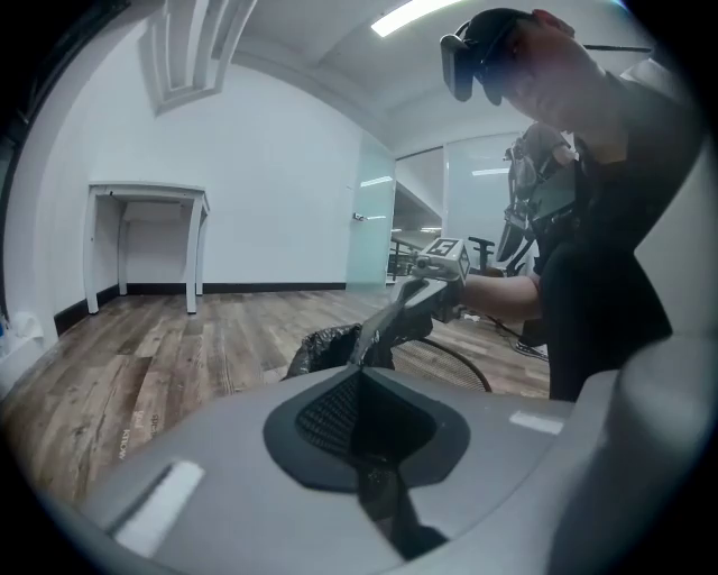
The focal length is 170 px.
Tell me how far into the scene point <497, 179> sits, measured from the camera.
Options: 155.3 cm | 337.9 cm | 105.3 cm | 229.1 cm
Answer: 155.3 cm
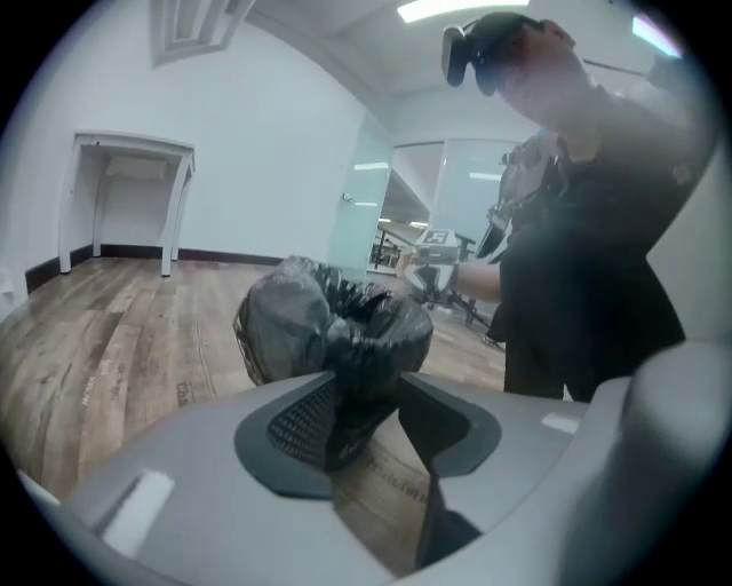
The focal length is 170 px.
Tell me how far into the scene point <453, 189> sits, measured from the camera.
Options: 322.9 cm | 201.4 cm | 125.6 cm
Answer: 201.4 cm
